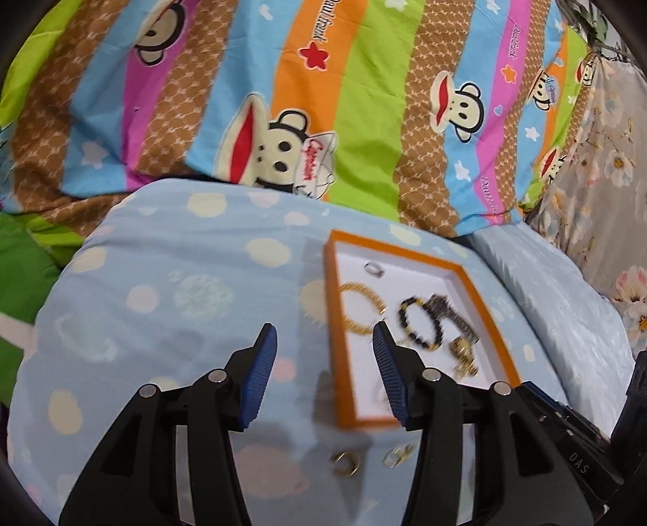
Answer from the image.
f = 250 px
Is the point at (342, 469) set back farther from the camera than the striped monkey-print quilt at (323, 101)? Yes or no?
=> No.
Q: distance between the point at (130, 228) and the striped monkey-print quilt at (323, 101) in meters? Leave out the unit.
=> 0.380
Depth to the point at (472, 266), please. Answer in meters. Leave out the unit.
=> 0.417
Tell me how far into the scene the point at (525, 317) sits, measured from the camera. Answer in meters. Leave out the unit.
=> 0.343
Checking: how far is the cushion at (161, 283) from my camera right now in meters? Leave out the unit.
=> 0.184
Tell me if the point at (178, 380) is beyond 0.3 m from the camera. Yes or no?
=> No.
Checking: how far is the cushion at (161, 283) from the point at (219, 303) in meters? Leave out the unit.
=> 0.058
